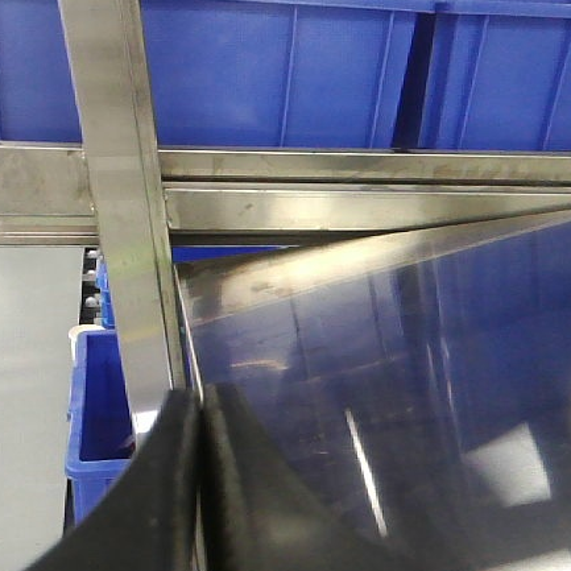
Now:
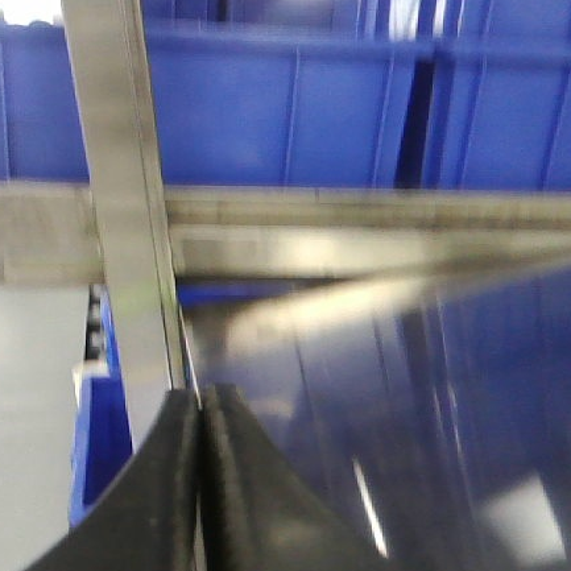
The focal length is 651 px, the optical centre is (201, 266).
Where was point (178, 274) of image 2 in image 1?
[173, 234]
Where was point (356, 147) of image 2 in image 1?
[354, 103]
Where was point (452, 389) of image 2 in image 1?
[446, 342]
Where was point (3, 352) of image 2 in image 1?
out of view
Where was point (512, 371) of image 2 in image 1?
[505, 325]
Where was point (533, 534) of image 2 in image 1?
[521, 478]
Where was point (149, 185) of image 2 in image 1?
[143, 144]
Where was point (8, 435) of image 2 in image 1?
[6, 395]
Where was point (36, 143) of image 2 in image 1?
[29, 99]
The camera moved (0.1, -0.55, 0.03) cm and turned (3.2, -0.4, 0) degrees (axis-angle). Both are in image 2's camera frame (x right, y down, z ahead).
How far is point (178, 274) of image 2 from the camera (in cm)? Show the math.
In image 1: (173, 234)
Lens distortion: small
Without the rotation = (173, 234) rotated by (-3.2, 0.4, 0) degrees = (178, 270)
Parallax in y = 270 - 274 = -4 px, too small to triangulate
Depth by eye ≈ 63.2 cm
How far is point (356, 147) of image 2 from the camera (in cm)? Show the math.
In image 1: (354, 103)
Lens distortion: small
Without the rotation = (354, 103) rotated by (-3.2, 0.4, 0) degrees = (357, 141)
Parallax in y = 141 - 147 = -6 px, too small to triangulate
Depth by eye ≈ 70.4 cm
